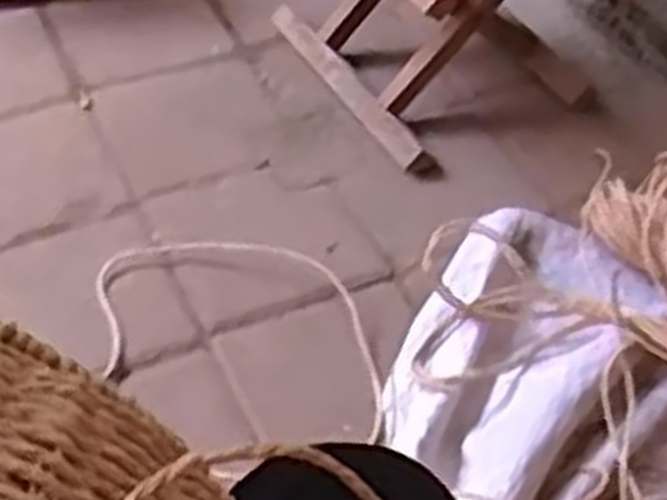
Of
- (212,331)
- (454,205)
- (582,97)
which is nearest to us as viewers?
(212,331)

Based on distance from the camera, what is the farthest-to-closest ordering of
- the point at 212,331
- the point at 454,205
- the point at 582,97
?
the point at 582,97 > the point at 454,205 > the point at 212,331

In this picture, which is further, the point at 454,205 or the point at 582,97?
the point at 582,97

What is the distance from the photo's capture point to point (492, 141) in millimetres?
1348

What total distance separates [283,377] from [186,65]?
1.644 ft

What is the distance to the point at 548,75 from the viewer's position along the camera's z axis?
56.16 inches

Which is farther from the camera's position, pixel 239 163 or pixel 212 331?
pixel 239 163

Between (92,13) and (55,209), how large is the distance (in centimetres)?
35.3

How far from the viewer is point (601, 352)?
106.7cm

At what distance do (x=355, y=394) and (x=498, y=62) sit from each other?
53.9 cm

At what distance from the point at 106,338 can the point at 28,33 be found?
525 millimetres

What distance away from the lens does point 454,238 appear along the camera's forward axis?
47.45 inches

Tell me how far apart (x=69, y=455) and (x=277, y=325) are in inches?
31.37

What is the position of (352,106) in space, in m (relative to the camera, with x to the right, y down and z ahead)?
(0.022, -0.168, 1.367)

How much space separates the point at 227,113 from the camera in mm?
1375

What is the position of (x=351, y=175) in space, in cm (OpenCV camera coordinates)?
(2.0, -8.3, 130.5)

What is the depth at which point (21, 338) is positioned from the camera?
1.243 ft

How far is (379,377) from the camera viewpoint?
3.608 feet

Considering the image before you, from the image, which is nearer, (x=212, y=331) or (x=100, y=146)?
(x=212, y=331)

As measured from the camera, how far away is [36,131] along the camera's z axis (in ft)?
4.418

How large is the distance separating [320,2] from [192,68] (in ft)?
0.704

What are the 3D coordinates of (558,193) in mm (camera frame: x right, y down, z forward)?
(249, -63, 1292)

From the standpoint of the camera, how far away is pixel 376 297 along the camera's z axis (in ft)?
3.852
